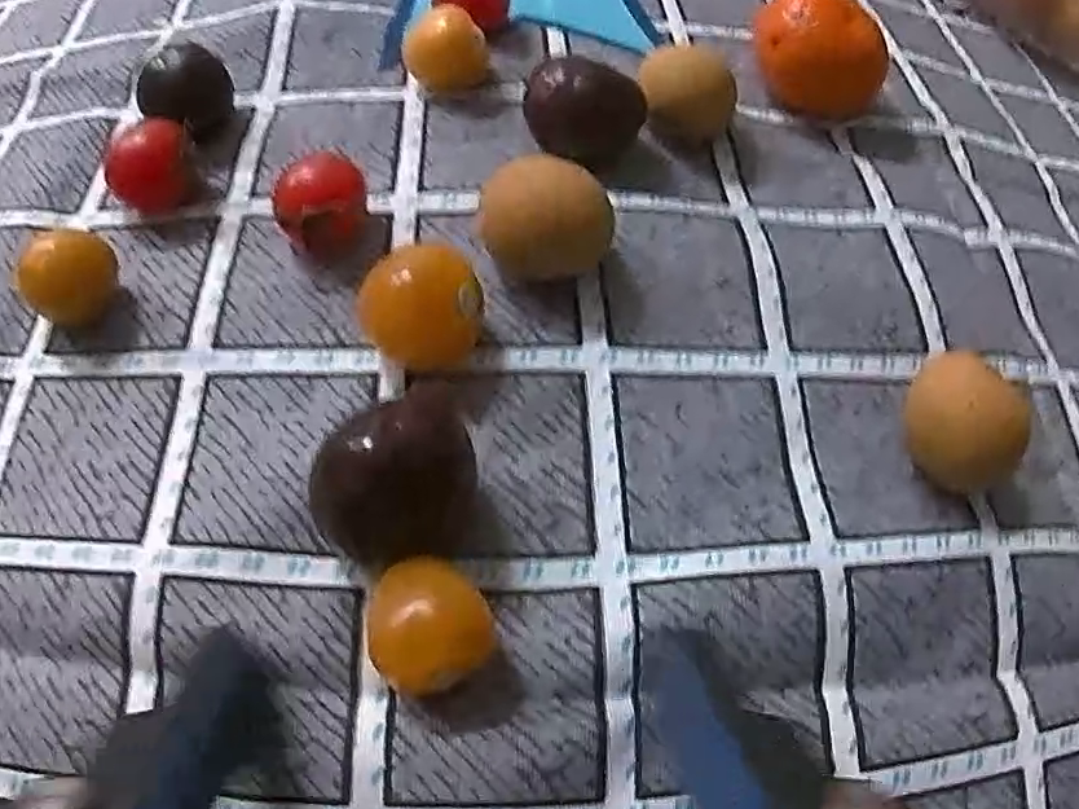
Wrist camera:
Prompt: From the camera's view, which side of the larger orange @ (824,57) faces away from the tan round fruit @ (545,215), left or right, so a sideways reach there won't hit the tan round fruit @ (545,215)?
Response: Right

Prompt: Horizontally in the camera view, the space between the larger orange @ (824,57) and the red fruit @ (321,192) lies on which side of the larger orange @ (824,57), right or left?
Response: Left

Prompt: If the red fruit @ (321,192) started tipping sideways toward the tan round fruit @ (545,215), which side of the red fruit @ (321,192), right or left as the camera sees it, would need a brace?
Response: Right

